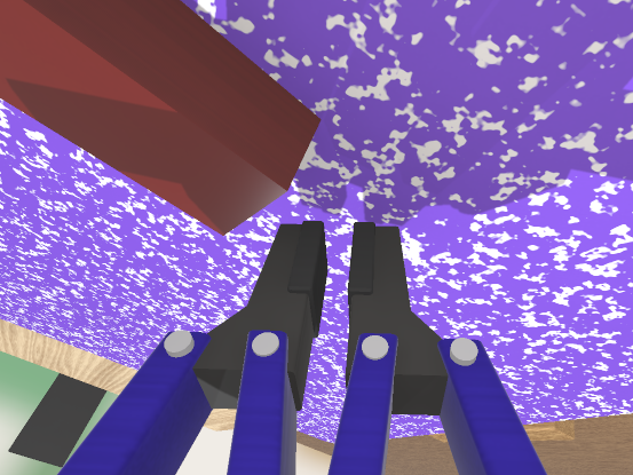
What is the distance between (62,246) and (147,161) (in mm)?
132

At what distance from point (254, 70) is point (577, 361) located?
14.1 cm

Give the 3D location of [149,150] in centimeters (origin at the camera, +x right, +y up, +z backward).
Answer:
(-3.1, 1.6, -8.7)

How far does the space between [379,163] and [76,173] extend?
9.9 centimetres

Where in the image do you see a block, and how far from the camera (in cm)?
[109, 70], 7.3 cm

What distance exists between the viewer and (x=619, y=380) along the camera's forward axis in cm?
14.8

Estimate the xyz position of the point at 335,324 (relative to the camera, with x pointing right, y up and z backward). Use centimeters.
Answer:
(0.9, -3.5, -18.2)

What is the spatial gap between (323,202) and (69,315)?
0.762 feet

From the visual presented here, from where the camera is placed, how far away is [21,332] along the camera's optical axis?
1.221ft

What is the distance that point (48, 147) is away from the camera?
0.139 metres

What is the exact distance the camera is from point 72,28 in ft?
0.230

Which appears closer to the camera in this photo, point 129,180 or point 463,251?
point 463,251

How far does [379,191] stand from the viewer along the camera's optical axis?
10.8cm

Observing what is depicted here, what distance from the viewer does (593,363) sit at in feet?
0.473

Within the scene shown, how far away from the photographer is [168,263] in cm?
18.2

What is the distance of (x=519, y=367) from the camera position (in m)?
0.165
